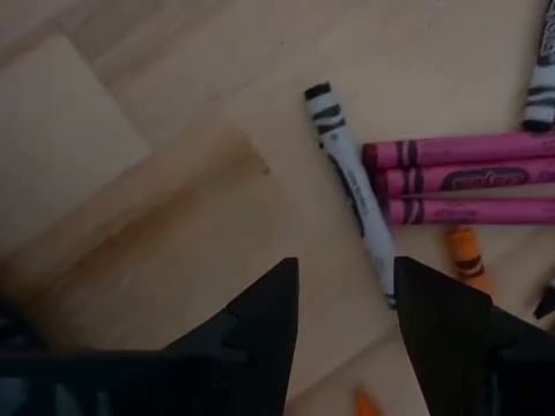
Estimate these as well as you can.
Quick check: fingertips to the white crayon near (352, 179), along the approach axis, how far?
1.5cm.
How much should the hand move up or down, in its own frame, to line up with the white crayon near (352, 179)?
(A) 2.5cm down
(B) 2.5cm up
B
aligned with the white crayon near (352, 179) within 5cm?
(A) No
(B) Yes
B
